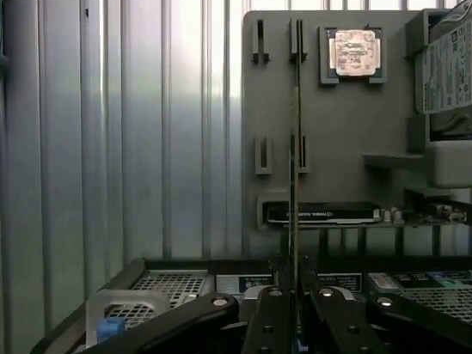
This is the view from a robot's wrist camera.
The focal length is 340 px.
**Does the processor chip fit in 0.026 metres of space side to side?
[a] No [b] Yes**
a

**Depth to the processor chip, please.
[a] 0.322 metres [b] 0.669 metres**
a

